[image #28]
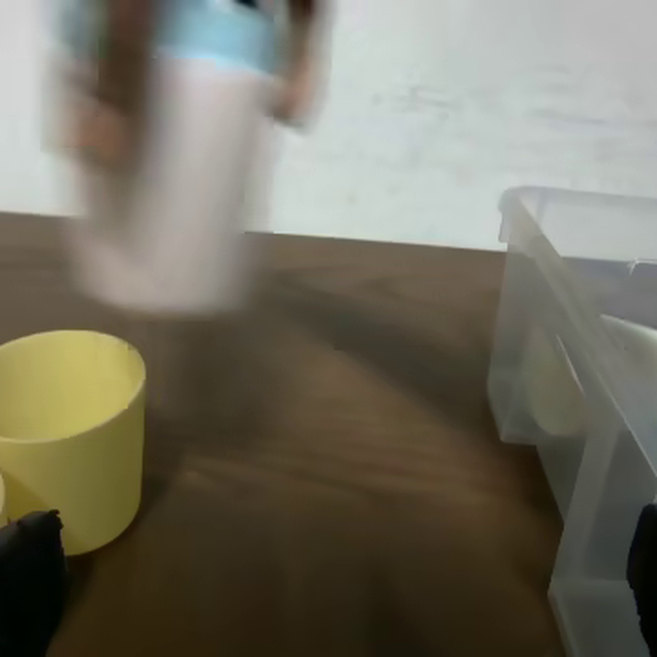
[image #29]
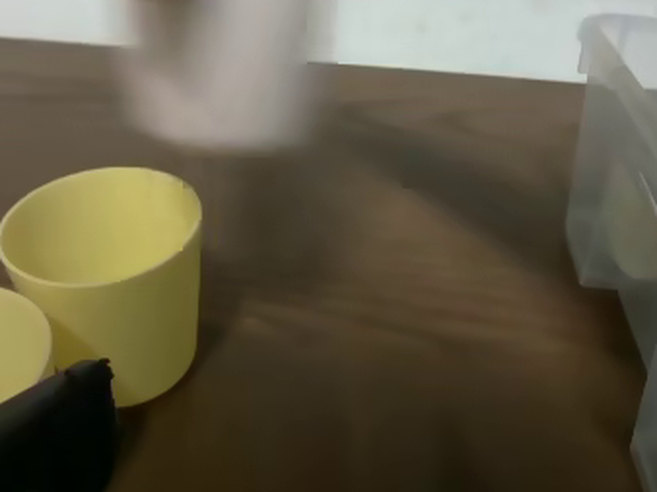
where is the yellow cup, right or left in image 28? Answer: Left
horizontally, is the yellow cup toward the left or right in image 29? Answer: Left
